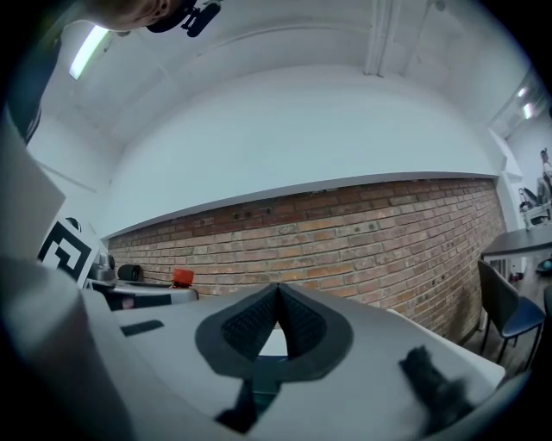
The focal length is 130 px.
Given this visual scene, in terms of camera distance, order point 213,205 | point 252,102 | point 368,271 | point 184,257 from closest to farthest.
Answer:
point 368,271 → point 213,205 → point 184,257 → point 252,102

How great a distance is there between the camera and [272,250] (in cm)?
65.9

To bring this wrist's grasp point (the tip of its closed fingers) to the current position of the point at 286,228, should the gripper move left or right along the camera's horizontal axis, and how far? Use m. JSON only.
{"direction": "right", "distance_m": 0.055}

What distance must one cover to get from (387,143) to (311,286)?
899mm

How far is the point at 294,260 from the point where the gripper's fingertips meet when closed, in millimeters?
548

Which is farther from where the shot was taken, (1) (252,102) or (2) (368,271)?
(1) (252,102)

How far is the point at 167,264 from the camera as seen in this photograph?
2.471 ft

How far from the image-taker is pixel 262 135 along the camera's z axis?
700 millimetres

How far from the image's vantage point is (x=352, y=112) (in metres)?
0.65

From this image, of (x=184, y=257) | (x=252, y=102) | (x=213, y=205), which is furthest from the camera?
(x=252, y=102)

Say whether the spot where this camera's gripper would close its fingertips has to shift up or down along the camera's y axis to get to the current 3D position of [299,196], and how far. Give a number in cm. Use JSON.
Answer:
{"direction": "up", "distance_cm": 18.1}

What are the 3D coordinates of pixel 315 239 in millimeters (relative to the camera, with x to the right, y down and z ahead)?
(188, 95, 636)

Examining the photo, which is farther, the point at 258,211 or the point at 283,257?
the point at 258,211

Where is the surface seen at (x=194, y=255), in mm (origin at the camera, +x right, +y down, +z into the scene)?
(-526, 224, 730)

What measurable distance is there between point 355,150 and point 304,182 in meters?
0.35

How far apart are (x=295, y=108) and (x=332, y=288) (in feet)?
3.71

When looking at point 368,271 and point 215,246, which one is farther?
point 215,246

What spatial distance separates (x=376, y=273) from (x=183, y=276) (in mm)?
761

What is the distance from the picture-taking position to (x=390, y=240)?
56.0 centimetres

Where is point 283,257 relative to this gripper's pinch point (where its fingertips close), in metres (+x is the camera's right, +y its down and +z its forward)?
(0.036, 0.138, 0.532)

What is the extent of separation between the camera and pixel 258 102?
824mm

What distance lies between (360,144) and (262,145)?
546 mm

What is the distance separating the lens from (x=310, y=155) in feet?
1.99

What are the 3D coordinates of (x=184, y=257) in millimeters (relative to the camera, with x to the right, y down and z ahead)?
(-620, 252, 739)

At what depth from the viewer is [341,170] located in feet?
1.84

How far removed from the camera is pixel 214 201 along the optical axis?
63.5cm

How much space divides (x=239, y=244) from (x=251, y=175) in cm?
37.5
